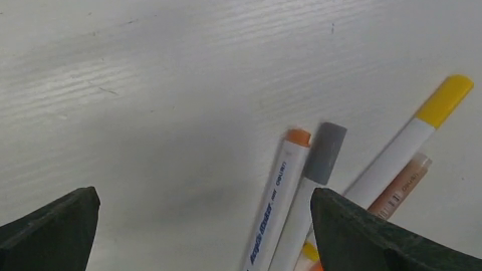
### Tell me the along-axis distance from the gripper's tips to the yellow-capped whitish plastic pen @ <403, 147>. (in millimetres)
The yellow-capped whitish plastic pen @ <403, 147>: 46 mm.

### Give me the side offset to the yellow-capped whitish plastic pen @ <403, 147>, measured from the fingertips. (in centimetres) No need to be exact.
Looks like 10 cm right.

